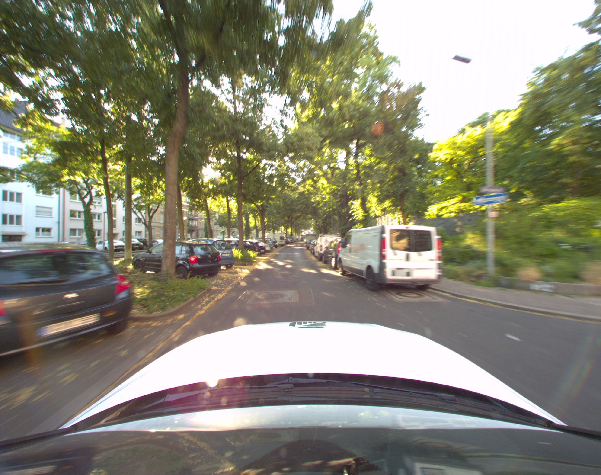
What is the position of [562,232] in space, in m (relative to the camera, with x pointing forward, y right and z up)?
(8.93, 10.23, 0.14)

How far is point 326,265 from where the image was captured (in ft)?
44.4

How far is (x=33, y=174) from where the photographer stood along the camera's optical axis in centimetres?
2026

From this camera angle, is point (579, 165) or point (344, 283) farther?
point (579, 165)

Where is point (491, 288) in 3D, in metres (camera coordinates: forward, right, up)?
(6.68, 5.55, -1.53)

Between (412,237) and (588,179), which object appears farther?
(588,179)

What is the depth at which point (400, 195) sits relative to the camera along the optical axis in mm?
14464

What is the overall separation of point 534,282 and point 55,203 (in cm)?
4926

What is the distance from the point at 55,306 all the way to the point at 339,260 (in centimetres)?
884

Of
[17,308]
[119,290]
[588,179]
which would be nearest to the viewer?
[17,308]

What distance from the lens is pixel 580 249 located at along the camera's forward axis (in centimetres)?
731

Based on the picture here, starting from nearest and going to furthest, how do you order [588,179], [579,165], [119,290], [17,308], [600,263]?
1. [17,308]
2. [119,290]
3. [600,263]
4. [579,165]
5. [588,179]

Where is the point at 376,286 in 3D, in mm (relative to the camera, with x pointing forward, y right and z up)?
(6543, 2092, -1437)

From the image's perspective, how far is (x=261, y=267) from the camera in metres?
13.3

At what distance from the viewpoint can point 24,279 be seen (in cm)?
271

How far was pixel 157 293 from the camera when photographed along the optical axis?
4.84m

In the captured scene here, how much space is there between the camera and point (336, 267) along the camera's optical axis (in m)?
11.7

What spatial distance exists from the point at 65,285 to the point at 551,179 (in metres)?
22.7

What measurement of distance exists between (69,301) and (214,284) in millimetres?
5425

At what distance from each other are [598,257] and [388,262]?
658 cm

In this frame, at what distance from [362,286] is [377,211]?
47.0 m

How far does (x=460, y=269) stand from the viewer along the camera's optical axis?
813 centimetres

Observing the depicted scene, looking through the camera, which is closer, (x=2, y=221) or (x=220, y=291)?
(x=220, y=291)
